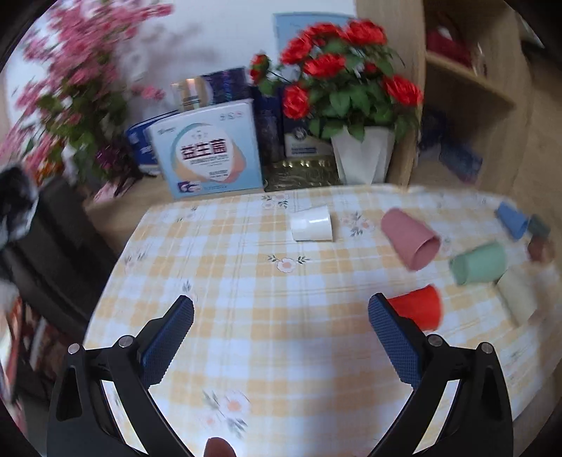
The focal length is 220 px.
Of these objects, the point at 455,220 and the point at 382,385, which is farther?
the point at 455,220

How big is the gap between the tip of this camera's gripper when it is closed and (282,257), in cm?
23.2

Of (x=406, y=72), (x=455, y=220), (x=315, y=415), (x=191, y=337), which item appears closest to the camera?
(x=315, y=415)

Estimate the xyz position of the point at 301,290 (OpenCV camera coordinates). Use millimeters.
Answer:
(33, 85, 311)

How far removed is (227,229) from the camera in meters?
0.428

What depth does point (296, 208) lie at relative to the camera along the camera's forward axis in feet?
1.498

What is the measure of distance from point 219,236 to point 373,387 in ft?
1.195

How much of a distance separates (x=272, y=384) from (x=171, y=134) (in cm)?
56.1

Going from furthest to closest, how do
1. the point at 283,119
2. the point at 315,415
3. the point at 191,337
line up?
the point at 283,119
the point at 191,337
the point at 315,415

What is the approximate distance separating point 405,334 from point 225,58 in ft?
2.703

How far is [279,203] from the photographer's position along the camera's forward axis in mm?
474

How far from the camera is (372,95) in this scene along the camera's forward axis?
0.288 metres

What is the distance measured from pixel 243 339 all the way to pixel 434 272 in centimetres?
32.7

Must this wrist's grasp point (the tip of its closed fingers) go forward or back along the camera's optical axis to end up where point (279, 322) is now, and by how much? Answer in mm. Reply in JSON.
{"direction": "forward", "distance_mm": 146}

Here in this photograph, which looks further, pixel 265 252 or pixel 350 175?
pixel 350 175

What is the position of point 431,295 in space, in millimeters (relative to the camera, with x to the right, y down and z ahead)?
(188, 77, 211)

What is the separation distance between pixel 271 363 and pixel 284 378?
25 mm

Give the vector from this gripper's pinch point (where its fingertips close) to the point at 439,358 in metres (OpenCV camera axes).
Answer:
(0.059, 0.011, -0.078)

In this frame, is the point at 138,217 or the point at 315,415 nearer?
the point at 315,415

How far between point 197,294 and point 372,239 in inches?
12.54

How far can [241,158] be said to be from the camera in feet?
1.705

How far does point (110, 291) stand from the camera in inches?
12.72

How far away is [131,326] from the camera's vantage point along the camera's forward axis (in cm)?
27.0

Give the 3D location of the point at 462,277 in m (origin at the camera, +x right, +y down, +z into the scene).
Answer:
(0.302, 0.072, 0.255)

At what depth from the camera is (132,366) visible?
52 mm

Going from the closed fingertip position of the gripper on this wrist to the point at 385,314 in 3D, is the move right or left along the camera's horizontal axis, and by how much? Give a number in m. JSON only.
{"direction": "right", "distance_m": 0.052}

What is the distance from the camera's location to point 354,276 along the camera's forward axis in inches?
12.57
